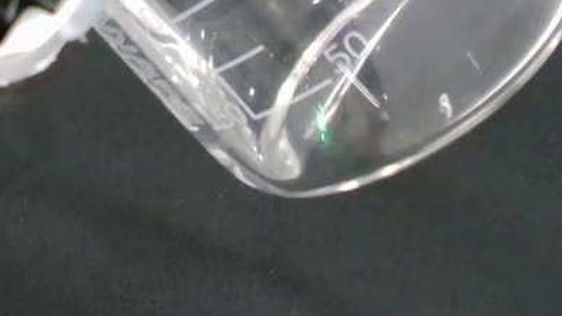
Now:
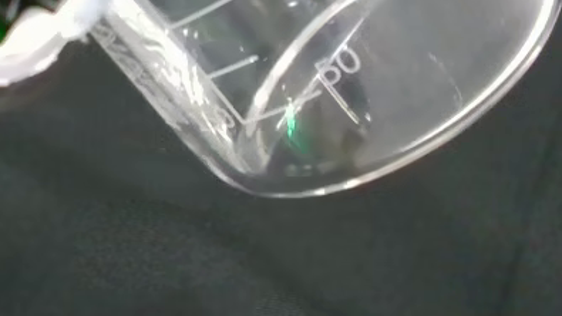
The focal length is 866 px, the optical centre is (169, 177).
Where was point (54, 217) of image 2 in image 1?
[110, 268]
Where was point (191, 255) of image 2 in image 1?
[255, 305]
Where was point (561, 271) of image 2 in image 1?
out of view
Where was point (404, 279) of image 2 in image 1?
out of view
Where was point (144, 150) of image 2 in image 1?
[201, 197]
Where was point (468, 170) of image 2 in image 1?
out of view
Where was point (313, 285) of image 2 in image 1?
out of view
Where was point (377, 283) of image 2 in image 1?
out of view
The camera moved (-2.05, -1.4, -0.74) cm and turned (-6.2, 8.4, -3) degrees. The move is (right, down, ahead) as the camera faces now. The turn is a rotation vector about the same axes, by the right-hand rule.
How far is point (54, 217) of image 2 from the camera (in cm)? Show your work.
Match in image 1: (110, 268)
Lens distortion: small
With the camera's turn undone = (110, 268) rotated by (6.2, -8.4, 3) degrees = (-22, 168)
Shift in x = -22 - 54 = -76 px
Pixels from centre = -22 - 169 = -191 px
Depth = (focal length * move right - pixels from centre * move ahead) / shift = (866 * (-2.05) - (-191) * (-0.74)) / (-76) = (-1775.3 - 141.34) / (-76) = -1916.64 / (-76) = 25.2 cm
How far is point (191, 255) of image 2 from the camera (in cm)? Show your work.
Match in image 1: (255, 305)
Lens distortion: small
With the camera's turn undone = (255, 305) rotated by (6.2, -8.4, 3) degrees = (123, 211)
Shift in x = 123 - 191 = -68 px
Pixels from centre = 123 - 169 = -46 px
Depth = (focal length * move right - pixels from centre * move ahead) / shift = (866 * (-2.05) - (-46) * (-0.74)) / (-68) = (-1775.3 - 34.04) / (-68) = -1809.34 / (-68) = 26.6 cm
